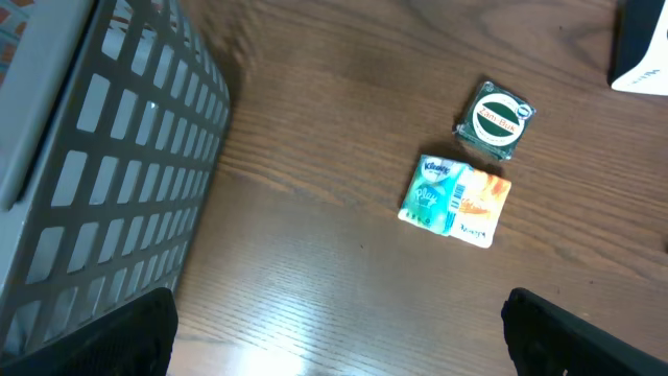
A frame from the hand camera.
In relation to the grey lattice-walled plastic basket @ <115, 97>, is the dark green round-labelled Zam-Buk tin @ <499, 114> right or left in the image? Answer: Right.
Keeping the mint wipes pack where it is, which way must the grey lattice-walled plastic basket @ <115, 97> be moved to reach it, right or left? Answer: Right.
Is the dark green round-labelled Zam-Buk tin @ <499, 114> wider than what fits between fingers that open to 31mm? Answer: Yep.
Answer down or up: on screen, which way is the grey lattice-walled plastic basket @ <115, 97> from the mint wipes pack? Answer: Up.
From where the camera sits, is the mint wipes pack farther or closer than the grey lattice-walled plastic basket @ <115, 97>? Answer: Farther.
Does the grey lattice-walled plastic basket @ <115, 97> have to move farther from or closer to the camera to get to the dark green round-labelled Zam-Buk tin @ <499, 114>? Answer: Farther.
